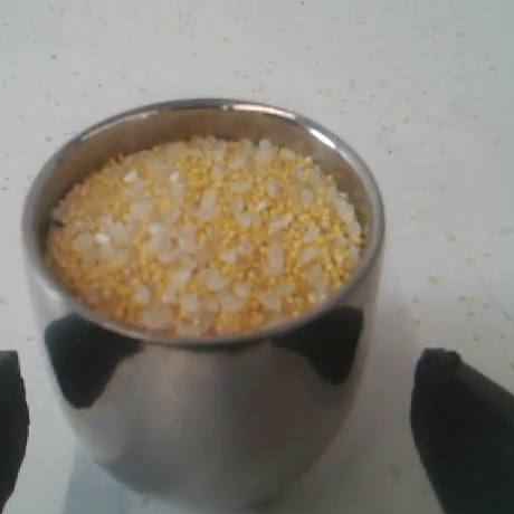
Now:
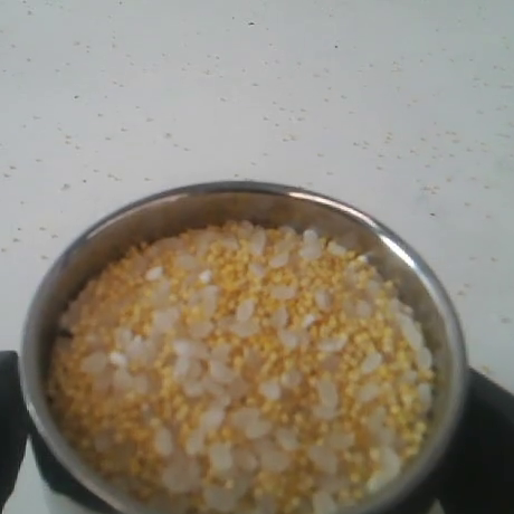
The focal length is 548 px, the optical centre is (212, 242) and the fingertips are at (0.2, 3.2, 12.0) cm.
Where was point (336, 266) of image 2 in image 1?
[286, 166]
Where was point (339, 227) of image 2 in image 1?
[289, 136]
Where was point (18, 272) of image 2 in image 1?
[8, 215]
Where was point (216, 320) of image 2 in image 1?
[184, 208]
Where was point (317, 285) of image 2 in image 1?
[269, 181]
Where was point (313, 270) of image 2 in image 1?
[266, 170]
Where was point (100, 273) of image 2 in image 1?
[83, 179]
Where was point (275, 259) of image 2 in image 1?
[234, 163]
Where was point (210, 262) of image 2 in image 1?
[179, 166]
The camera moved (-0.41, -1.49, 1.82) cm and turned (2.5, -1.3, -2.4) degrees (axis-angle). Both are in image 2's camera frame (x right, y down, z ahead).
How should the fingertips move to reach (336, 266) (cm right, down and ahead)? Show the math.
In image 1: (286, 166)
Lens distortion: small
Corrected for the turn = (286, 166) rotated by (-2.5, 1.3, 2.4) degrees = (301, 193)
Shift in y = 193 − 266 = -73 px
Pixels from centre = 193 − 242 = -49 px
Depth = (focal length × move down − pixels from centre × move ahead) / shift = (548 × (-1.49) − (-49) × 1.82) / (-73) = (-816.52 − (-89.18)) / (-73) = -727.34 / (-73) = 10.0 cm
Right of the camera = (x − centre x) × depth / focal length = (336 − 212) × 10.0 / 548 = 2.3 cm
Down from the camera = (y − centre y) × depth / focal length = (266 − 242) × 10.0 / 548 = 0.4 cm
From the fingertips = (right, down, depth) − fingertips = (2.3, 0.4, 10.0) − (0.2, 3.2, 12.0) = (2.1, -2.8, -2.0) cm
Between the fingers? no
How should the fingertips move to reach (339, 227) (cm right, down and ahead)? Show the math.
In image 1: (289, 136)
Lens distortion: small
Corrected for the turn = (289, 136) rotated by (-2.5, 1.3, 2.4) degrees = (305, 164)
Shift in y = 164 − 227 = -63 px
Pixels from centre = 164 − 242 = -78 px
Depth = (focal length × move down − pixels from centre × move ahead) / shift = (548 × (-1.49) − (-78) × 1.82) / (-63) = (-816.52 − (-141.96)) / (-63) = -674.56 / (-63) = 10.7 cm
Right of the camera = (x − centre x) × depth / focal length = (339 − 212) × 10.7 / 548 = 2.5 cm
Down from the camera = (y − centre y) × depth / focal length = (227 − 242) × 10.7 / 548 = -0.3 cm
From the fingertips = (right, down, depth) − fingertips = (2.5, -0.3, 10.7) − (0.2, 3.2, 12.0) = (2.3, -3.5, -1.3) cm
Between the fingers? no
